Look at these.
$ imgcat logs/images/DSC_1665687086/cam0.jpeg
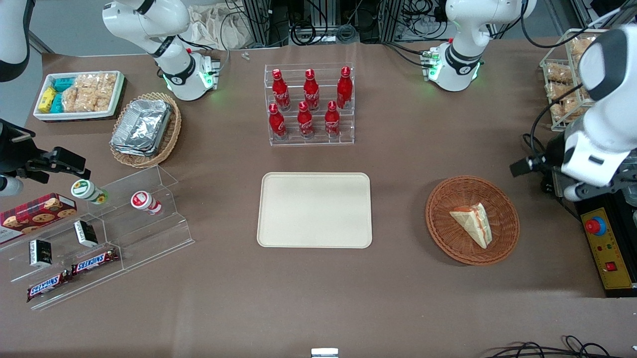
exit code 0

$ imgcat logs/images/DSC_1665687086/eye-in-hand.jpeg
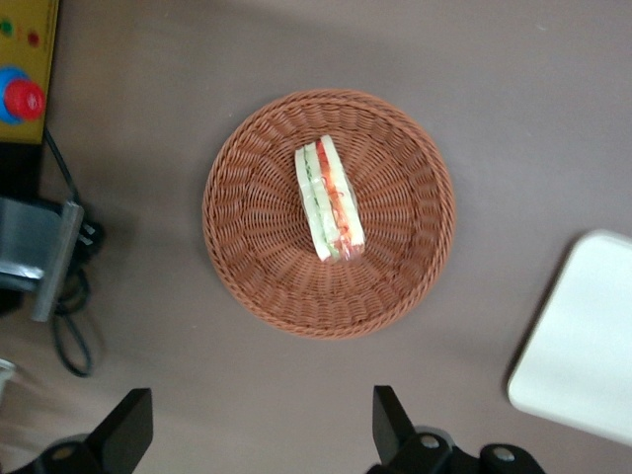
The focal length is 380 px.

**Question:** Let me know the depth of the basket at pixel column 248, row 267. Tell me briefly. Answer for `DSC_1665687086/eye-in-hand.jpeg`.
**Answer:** Close to 49.1 cm.

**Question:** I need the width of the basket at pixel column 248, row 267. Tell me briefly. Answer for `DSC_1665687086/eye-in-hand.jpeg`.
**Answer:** About 29.8 cm across.

